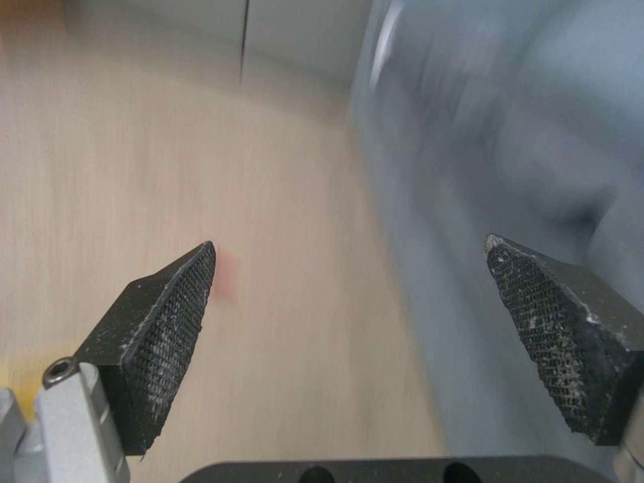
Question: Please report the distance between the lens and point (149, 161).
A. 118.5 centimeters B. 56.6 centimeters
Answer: B

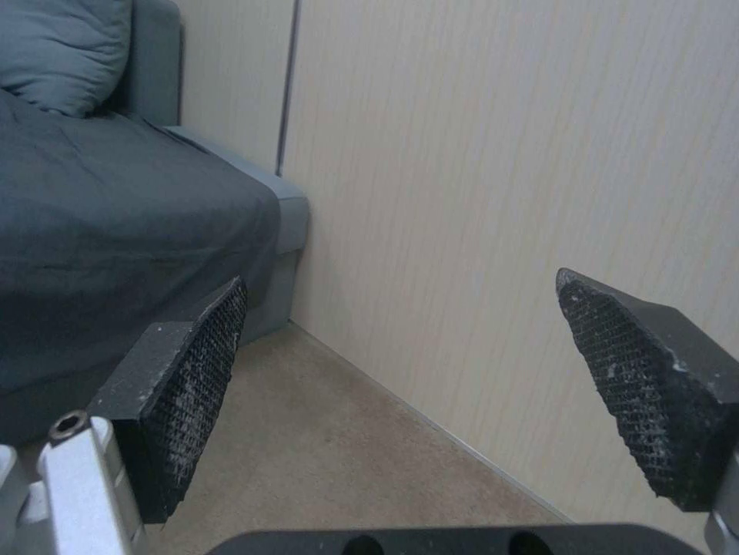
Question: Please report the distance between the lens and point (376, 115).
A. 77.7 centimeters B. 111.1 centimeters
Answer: A

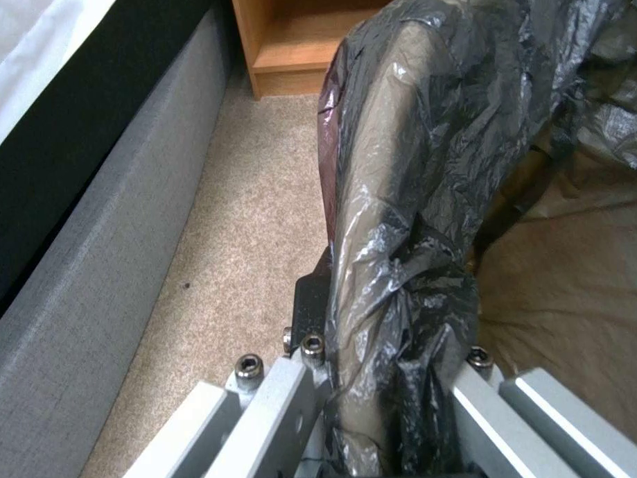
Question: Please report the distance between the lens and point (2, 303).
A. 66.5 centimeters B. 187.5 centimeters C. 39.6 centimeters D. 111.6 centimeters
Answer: C

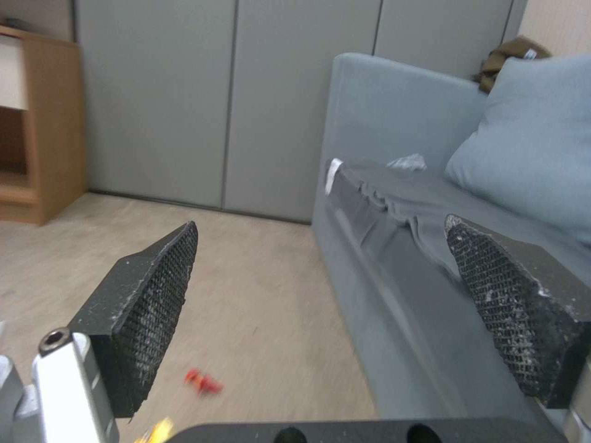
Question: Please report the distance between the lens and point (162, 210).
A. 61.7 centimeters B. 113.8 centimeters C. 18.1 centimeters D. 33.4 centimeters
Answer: B

